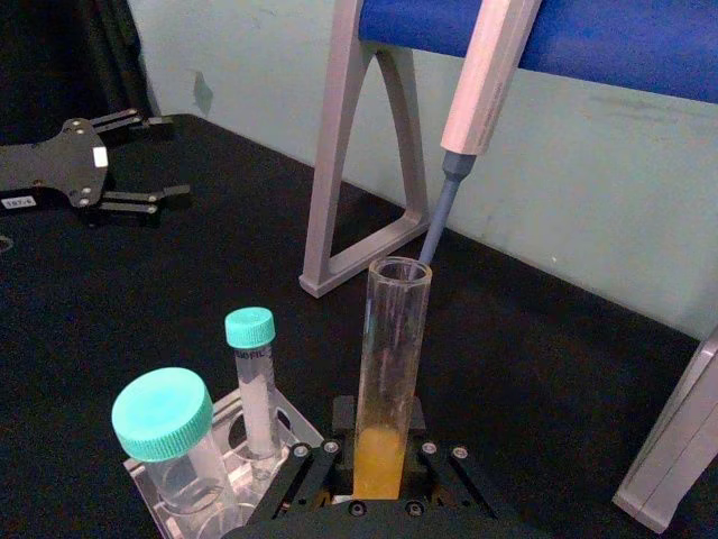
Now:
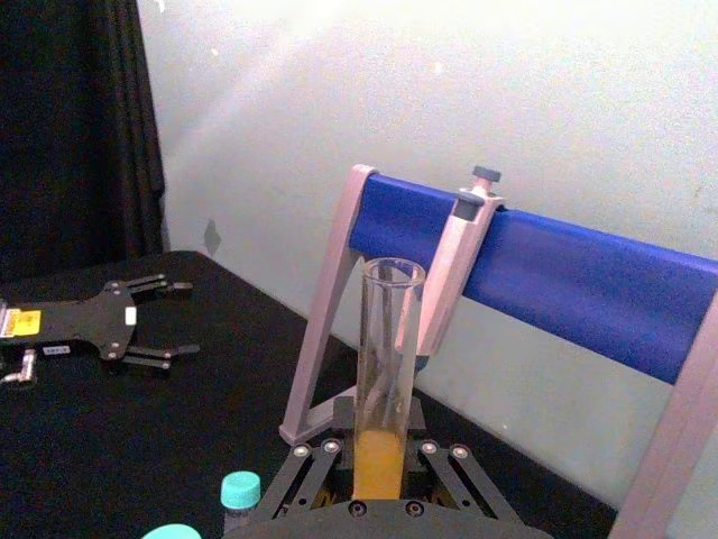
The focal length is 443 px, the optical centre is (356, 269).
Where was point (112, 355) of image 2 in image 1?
[85, 201]
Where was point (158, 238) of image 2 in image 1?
[146, 103]
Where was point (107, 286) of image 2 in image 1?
[66, 126]
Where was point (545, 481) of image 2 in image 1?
[602, 312]
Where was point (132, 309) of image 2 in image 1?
[102, 149]
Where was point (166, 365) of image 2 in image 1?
[152, 209]
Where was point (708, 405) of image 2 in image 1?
out of view
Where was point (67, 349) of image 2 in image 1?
[32, 201]
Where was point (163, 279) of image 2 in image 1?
[135, 114]
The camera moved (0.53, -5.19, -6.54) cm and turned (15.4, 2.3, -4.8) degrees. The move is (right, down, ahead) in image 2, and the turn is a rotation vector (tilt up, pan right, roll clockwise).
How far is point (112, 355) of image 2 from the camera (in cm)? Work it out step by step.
Match in image 1: (85, 201)
Lens distortion: small
Corrected for the turn = (85, 201) rotated by (-15.4, -2.3, 4.8) degrees = (65, 297)
Shift in y = 297 − 355 = -58 px
Pixels from centre = 297 − 269 = 28 px
Depth = (focal length × move down − pixels from centre × move ahead) / shift = (443 × (-5.19) − 28 × (-6.54)) / (-58) = (-2299.17 − (-183.12)) / (-58) = -2116.05 / (-58) = 36.5 cm
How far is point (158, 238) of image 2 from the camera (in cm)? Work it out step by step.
Match in image 1: (146, 103)
Lens distortion: small
Corrected for the turn = (146, 103) rotated by (-15.4, -2.3, 4.8) degrees = (148, 211)
Shift in y = 211 − 238 = -27 px
Pixels from centre = 211 − 269 = -58 px
Depth = (focal length × move down − pixels from centre × move ahead) / shift = (443 × (-5.19) − (-58) × (-6.54)) / (-27) = (-2299.17 − 379.32) / (-27) = -2678.49 / (-27) = 99.2 cm
